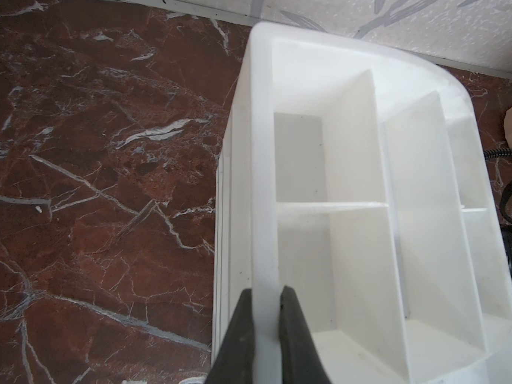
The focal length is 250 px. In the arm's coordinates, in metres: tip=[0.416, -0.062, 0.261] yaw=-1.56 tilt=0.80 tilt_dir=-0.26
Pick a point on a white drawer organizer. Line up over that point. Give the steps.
White drawer organizer: pixel (373, 191)
Going straight down, the gripper lands at: (268, 301)
Gap right in the picture ≈ 0.050 m
Gap up in the picture ≈ 0.040 m
Picture right, in the arm's axes = (cos(yaw), sin(yaw)) = (cos(-1.56), sin(-1.56)) = (0.011, -1.000)
Picture up, in the arm's axes = (-sin(yaw), cos(yaw)) = (1.000, 0.011)
Move = gap right × picture right + gap up × picture up = 0.050 × (0.011, -1.000) + 0.040 × (1.000, 0.011) = (0.041, -0.050) m
New position = tip + move = (0.416, -0.062) + (0.041, -0.050) = (0.457, -0.112) m
Distance to move = √(0.041² + (-0.050)²) = 0.065 m
Already lined up (within 0.02 m)? 0.065 ≥ 0.02, so no
